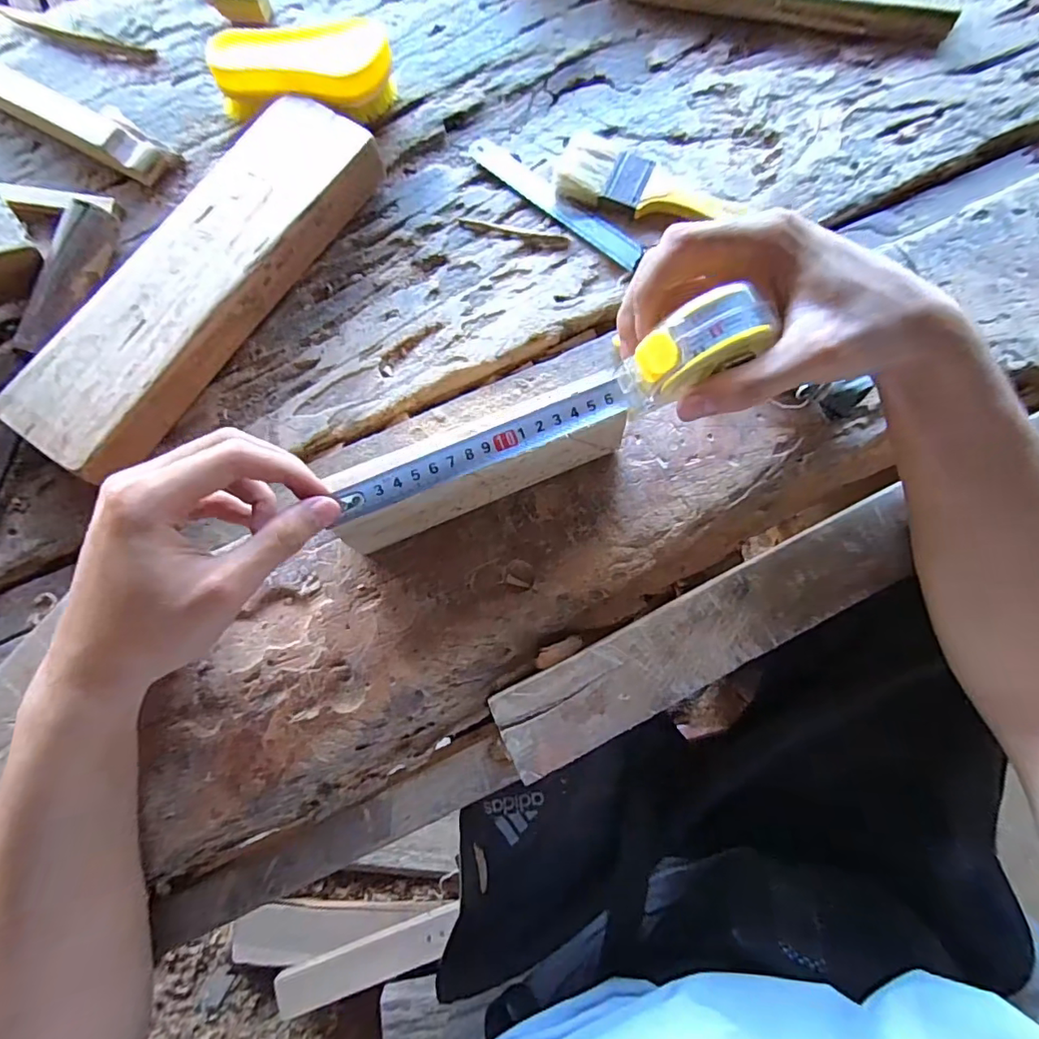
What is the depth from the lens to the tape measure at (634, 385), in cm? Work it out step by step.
Edges: (342, 524), (770, 306)
Real size across the view ≈ 24.1 cm
Size in the image = √((770 − 342)² + (524 − 306)²) = 480 px
Focal length ≈ 520 px
Depth = focal length × real size / size in the image = 520 × 24.1 / 480 = 26.1 cm
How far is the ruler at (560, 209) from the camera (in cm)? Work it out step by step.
Edges: (472, 144), (638, 262)
Real size across the view ≈ 14.7 cm
Size in the image = √((638 − 472)² + (262 − 144)²) = 204 px
Depth = focal length × real size / size in the image = 520 × 14.7 / 204 = 37.5 cm
